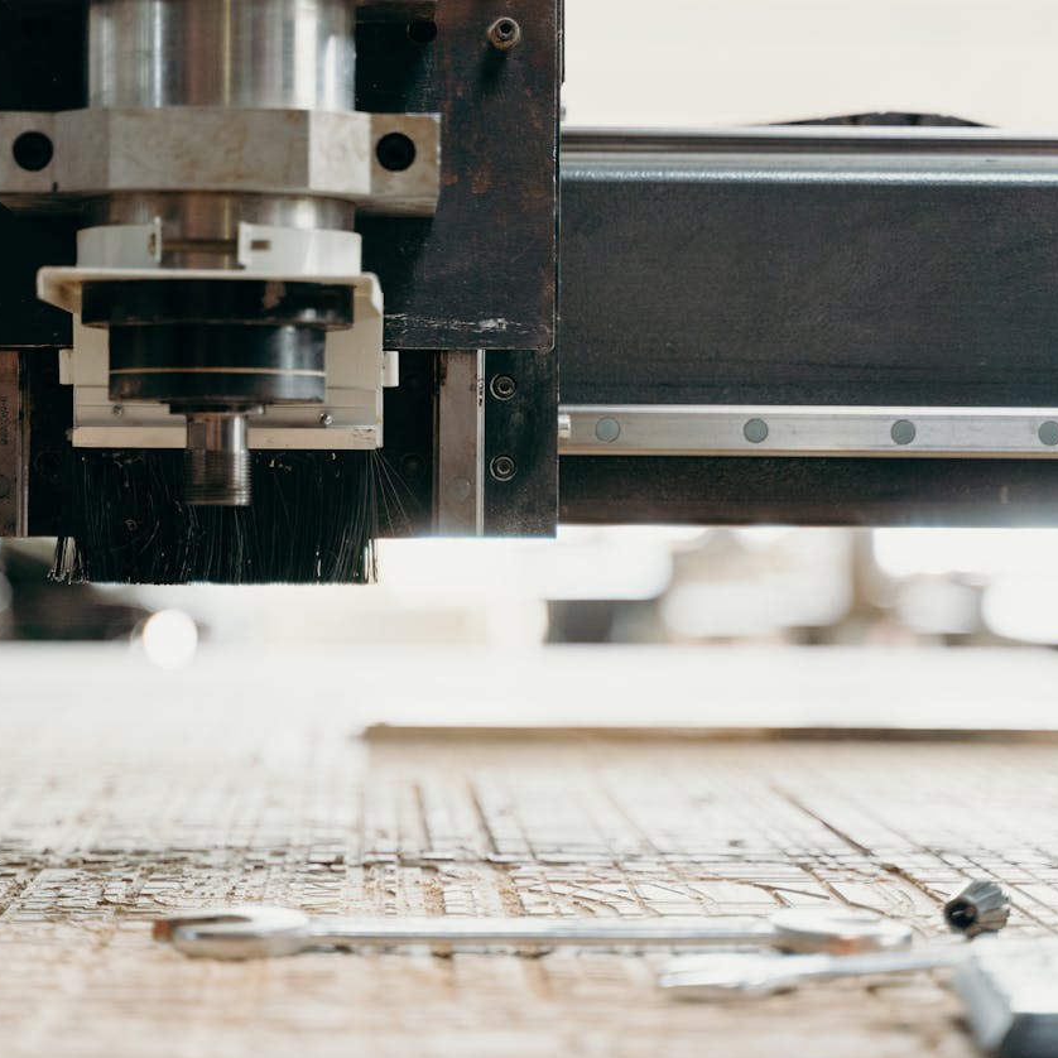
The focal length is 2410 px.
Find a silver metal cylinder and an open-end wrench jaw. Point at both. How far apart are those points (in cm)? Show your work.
Silver metal cylinder: at (217, 460), depth ~ 87.6 cm
Open-end wrench jaw: at (236, 932), depth ~ 82.6 cm
Gap across the image ~ 16.4 cm
Depth gap = 87.6 - 82.6 = 5.0 cm
Straight-line distance = sqrt(gap across the image**2 + depth gap**2) = sqrt(16.4**2 + 5.0**2) = 17.1 cm
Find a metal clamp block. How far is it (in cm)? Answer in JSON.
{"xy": [213, 155], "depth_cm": 81.9}
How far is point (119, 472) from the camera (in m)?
0.942
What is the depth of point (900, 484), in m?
1.047
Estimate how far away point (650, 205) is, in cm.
100.1
